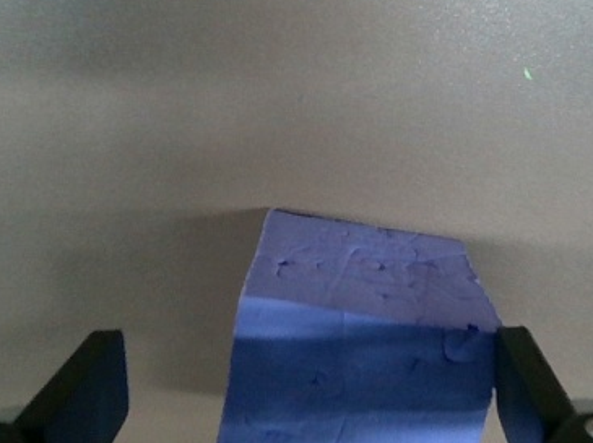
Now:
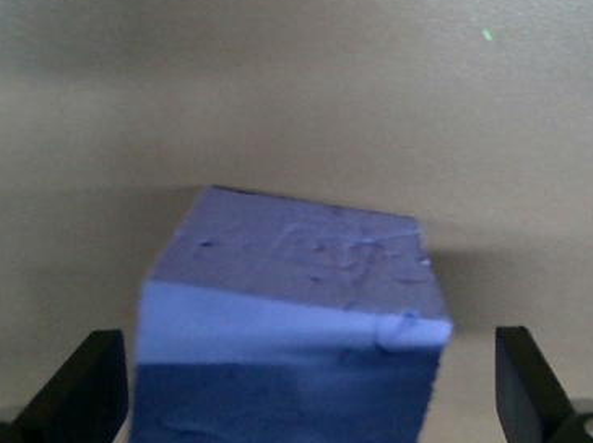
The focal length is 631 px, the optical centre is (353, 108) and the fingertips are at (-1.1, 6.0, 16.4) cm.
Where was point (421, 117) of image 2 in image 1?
[437, 128]
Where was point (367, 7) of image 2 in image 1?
[382, 19]
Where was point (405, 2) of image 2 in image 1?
[420, 14]
